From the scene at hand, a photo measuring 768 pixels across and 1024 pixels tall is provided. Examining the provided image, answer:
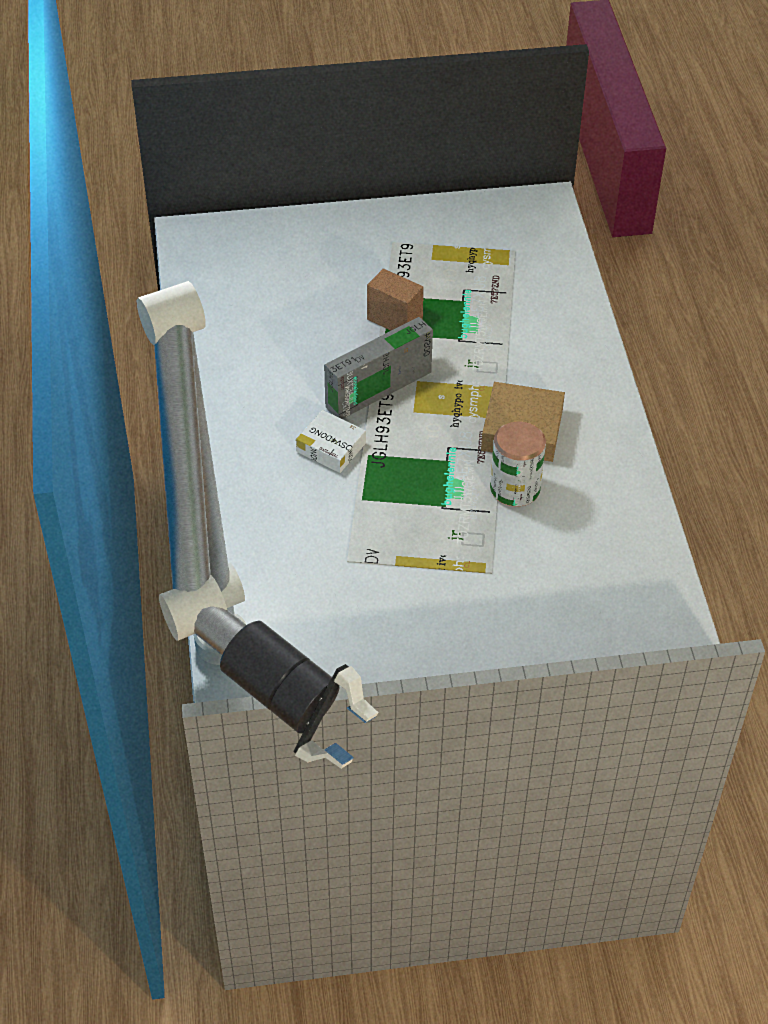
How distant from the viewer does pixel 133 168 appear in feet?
13.179

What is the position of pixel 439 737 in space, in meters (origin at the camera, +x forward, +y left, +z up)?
(2.222, -0.072, -0.294)

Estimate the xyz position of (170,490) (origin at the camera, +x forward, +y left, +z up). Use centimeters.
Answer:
(187.6, 23.5, 2.4)

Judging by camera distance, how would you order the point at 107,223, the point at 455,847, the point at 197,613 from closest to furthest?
1. the point at 197,613
2. the point at 455,847
3. the point at 107,223

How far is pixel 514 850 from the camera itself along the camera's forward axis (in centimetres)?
248.8

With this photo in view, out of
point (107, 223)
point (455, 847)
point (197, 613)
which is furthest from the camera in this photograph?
point (107, 223)

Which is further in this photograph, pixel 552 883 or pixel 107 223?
pixel 107 223

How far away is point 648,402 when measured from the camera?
11.619 feet

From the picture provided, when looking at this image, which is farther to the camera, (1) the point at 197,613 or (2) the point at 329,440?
(2) the point at 329,440

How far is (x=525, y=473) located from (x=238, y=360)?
530mm

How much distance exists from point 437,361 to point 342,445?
252 mm

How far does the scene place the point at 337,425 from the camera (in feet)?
8.350

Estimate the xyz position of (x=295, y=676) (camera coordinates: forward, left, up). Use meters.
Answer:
(1.804, 0.094, -0.174)

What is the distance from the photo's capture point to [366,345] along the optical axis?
2.562 meters

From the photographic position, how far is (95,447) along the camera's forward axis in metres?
2.429

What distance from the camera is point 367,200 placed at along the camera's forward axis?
2924mm

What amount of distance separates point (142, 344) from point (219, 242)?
2.725ft

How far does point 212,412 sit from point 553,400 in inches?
20.41

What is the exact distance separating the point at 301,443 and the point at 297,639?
337 mm

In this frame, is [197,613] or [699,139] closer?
[197,613]

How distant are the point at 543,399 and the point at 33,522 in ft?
3.972

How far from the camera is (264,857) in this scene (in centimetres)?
240.1

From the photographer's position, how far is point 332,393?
8.400ft
